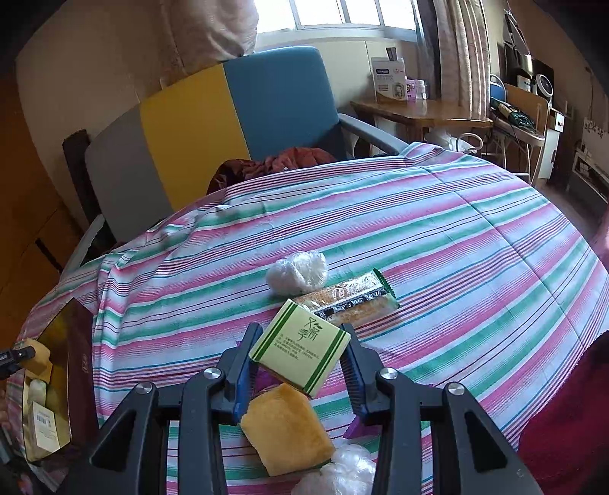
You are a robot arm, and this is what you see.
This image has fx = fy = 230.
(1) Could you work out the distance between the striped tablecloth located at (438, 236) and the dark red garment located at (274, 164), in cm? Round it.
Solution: Approximately 40 centimeters.
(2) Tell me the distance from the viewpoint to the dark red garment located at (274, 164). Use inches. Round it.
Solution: Somewhere near 21 inches.
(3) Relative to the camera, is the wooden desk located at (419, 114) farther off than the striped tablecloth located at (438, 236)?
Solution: Yes
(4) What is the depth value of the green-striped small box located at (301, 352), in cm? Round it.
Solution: It's about 9 centimeters away.
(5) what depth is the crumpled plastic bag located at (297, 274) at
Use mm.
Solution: The crumpled plastic bag located at (297, 274) sits about 249 millimeters away.
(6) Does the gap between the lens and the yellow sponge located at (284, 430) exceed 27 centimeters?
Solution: No
